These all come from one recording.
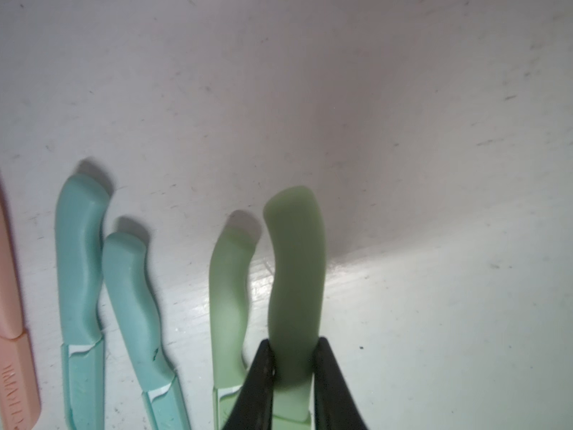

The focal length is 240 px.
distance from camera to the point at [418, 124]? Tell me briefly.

Around 10 cm.

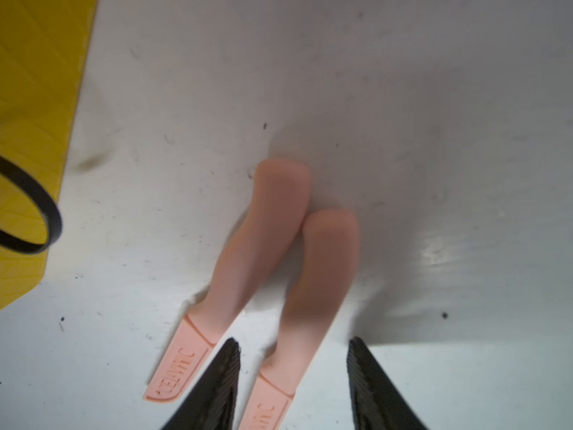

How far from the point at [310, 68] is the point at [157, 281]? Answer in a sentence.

I get 11 cm.

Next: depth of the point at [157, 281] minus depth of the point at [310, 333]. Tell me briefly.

2 cm, approximately.

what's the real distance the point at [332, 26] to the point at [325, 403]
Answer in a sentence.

They're about 14 cm apart.

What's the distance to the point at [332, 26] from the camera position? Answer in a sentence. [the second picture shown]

The point at [332, 26] sits about 6 cm away.

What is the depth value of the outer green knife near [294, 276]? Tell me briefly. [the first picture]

About 8 cm.

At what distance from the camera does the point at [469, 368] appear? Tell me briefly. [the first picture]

Roughly 13 cm.

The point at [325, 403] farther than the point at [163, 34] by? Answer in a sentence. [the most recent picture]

The point at [325, 403] sits 4 cm further back.

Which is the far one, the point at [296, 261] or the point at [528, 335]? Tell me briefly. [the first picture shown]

The point at [528, 335], I'd say.

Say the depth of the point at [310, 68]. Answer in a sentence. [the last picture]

That's 6 cm.

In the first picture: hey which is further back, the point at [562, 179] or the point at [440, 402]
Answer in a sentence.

That's the point at [440, 402].

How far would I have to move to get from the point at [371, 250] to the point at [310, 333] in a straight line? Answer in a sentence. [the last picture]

It's about 4 cm.

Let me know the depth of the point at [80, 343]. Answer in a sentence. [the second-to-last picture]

That's 13 cm.

